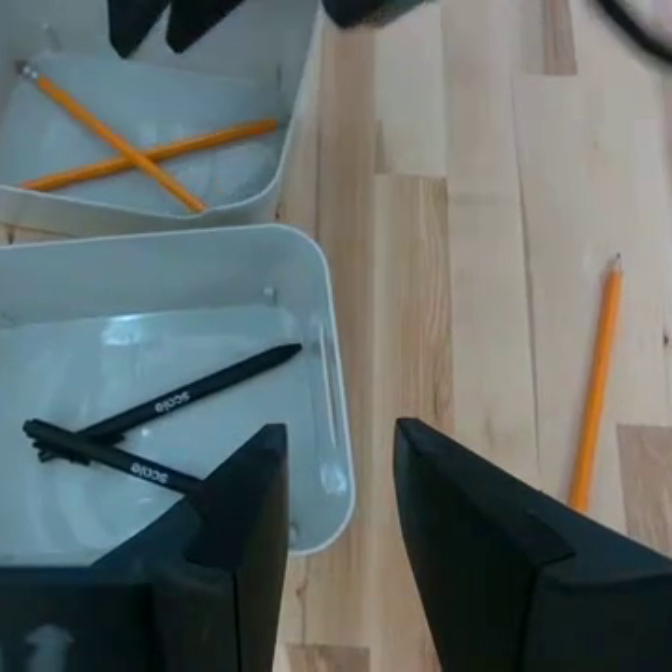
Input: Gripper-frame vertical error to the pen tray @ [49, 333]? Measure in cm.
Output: 5.3 centimetres down
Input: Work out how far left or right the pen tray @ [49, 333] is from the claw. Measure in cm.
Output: 13.9 centimetres to the left
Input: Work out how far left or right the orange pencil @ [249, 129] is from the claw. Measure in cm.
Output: 3.1 centimetres to the left
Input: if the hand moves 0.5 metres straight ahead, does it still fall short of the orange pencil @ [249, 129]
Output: No
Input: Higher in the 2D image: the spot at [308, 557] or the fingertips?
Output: The fingertips
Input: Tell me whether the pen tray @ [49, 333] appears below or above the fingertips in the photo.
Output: Above
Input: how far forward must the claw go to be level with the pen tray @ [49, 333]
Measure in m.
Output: Roughly 0.217 metres
